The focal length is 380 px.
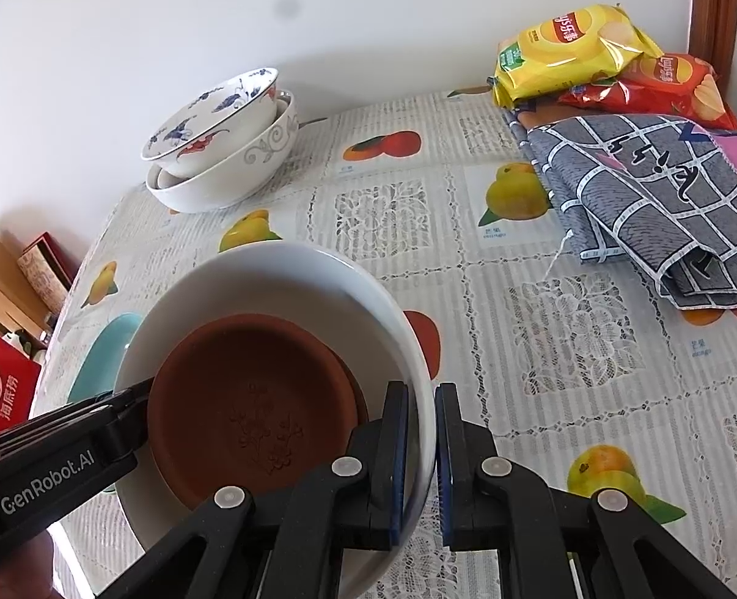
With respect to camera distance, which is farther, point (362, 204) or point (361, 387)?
point (362, 204)

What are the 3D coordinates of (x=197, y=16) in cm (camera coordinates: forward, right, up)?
(34.9, -23.9, 36.0)

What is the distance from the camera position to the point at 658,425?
0.15 m

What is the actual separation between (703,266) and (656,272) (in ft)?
0.25

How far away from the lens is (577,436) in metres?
0.17

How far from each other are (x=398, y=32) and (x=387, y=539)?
1.619 feet

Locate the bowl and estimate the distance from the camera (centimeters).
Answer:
(273,272), 13.6 centimeters

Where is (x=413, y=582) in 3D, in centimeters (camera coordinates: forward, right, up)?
(15.2, 1.7, -14.5)

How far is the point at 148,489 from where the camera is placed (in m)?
0.11

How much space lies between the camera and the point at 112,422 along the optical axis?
9.3 centimetres

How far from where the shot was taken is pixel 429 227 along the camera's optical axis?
0.938 feet

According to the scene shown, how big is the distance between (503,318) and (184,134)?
43.5 centimetres

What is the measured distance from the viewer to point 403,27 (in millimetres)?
376

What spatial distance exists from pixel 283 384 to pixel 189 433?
3.8 cm

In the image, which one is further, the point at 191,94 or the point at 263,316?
the point at 191,94

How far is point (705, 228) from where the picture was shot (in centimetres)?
17.8

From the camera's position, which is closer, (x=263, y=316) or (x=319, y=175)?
(x=263, y=316)

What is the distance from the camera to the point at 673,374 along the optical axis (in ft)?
0.54
